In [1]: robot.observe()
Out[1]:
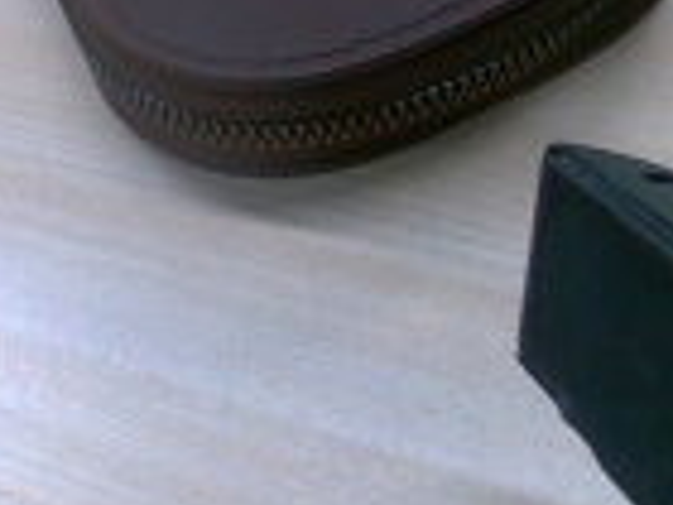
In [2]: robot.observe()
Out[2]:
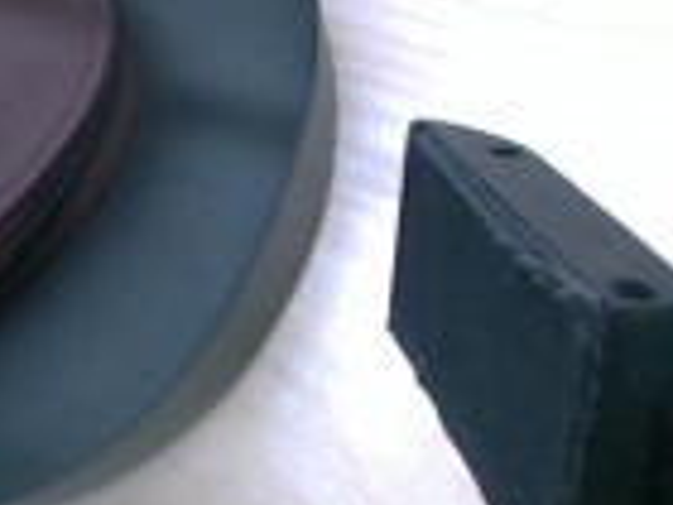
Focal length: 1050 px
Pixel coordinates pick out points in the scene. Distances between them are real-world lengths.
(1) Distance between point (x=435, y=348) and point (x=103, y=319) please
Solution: 8.9 cm
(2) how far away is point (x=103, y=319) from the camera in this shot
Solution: 18.2 cm
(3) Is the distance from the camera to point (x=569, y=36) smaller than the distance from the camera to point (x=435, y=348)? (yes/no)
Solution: No
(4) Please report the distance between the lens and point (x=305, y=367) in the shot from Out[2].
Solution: 17.9 cm
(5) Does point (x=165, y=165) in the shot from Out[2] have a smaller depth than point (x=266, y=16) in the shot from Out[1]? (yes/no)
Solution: No
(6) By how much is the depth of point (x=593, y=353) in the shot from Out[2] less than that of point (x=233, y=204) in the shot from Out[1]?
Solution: 8.8 cm
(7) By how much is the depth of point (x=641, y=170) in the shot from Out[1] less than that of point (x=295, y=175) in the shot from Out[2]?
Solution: 5.9 cm
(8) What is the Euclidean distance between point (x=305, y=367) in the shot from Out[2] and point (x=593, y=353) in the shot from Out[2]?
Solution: 10.3 cm
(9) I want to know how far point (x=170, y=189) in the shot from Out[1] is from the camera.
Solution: 17.0 cm
